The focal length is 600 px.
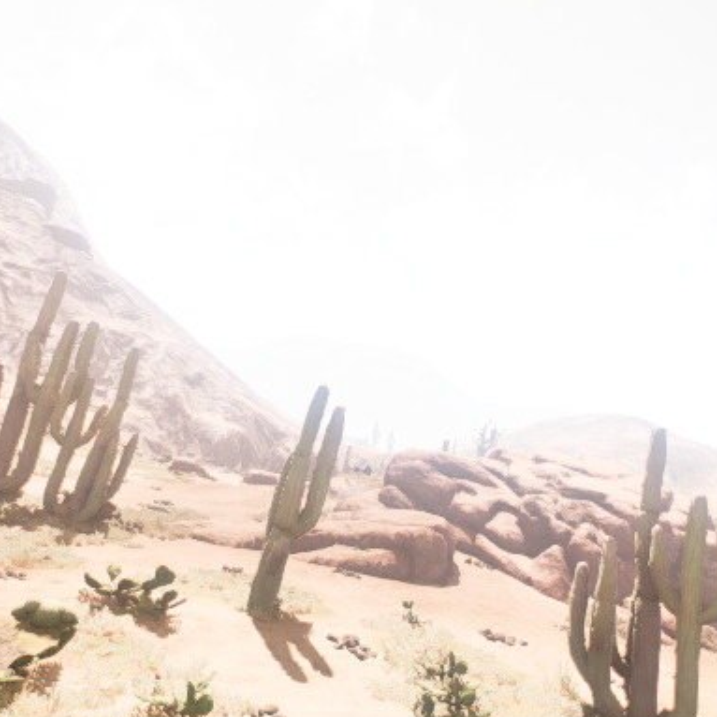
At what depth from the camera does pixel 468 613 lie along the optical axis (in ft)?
42.4

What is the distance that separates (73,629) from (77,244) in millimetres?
62099

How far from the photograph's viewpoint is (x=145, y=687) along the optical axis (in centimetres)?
574

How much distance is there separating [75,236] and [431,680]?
62.0 meters

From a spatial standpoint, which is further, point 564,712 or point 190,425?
point 190,425

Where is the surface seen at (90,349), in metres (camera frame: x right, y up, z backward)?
(-6.61, 0.27, -15.13)

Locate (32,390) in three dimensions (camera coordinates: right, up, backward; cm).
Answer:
(-783, -73, -1481)

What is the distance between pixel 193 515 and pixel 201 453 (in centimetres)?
2735

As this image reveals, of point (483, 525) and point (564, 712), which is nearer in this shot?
point (564, 712)

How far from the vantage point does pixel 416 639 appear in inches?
376

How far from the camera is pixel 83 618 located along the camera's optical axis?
23.6 ft

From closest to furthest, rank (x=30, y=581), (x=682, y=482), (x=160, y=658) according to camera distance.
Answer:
1. (x=160, y=658)
2. (x=30, y=581)
3. (x=682, y=482)

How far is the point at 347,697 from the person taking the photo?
6.90m

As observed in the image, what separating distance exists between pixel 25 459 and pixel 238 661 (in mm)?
9812

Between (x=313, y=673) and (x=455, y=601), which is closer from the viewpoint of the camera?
(x=313, y=673)

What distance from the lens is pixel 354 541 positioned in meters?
15.7

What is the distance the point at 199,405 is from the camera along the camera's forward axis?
4949 cm

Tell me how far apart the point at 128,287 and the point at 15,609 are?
7024 cm

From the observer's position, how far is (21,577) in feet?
26.5

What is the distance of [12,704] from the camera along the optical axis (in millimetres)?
5124

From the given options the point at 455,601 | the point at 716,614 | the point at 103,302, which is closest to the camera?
the point at 716,614

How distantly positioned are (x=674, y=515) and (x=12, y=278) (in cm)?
4765

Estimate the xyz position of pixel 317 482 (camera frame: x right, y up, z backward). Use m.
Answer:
(-0.64, -1.96, -9.77)
